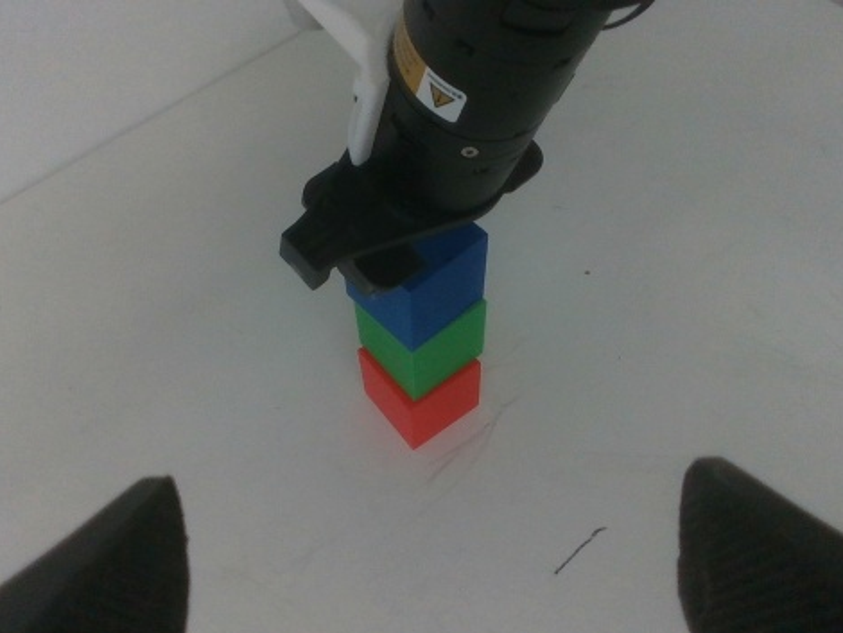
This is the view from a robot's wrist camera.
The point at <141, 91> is 0.051 meters above the table.
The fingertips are 0.325 meters off the table.
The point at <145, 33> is 0.091 meters above the table.
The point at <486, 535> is 0.000 meters above the table.
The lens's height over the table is 0.439 meters.
